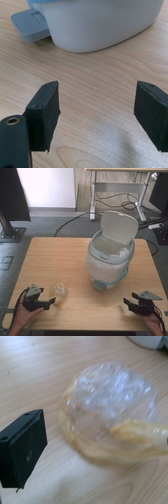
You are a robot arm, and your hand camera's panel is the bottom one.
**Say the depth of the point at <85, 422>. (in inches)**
Around 6.9 inches

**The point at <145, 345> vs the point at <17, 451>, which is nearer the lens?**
The point at <17, 451>

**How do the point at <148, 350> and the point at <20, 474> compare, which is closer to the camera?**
The point at <20, 474>

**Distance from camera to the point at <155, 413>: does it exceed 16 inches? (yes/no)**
No

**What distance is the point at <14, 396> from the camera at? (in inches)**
Around 8.0 inches

